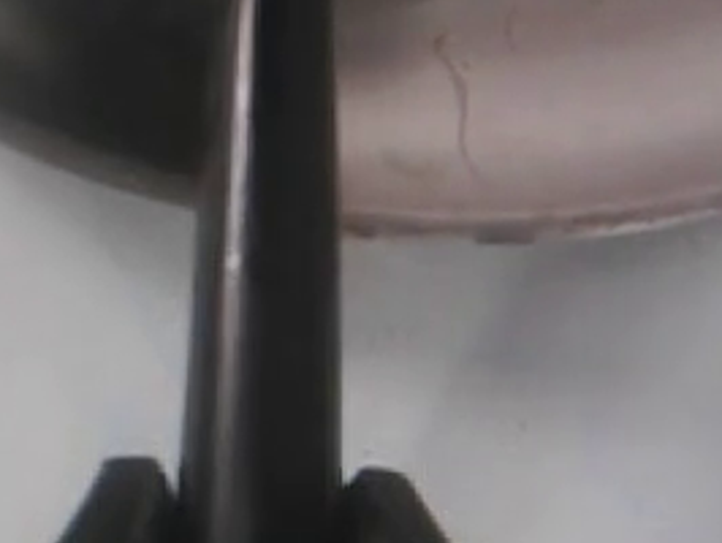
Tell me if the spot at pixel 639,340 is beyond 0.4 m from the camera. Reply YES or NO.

NO

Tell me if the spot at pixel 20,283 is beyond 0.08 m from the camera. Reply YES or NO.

YES

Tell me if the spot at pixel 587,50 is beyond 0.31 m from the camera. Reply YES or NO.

NO

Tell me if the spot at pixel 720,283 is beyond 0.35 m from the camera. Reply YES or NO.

NO

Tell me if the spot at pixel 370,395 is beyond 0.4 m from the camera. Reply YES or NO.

NO

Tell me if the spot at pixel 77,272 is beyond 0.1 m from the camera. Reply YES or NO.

YES

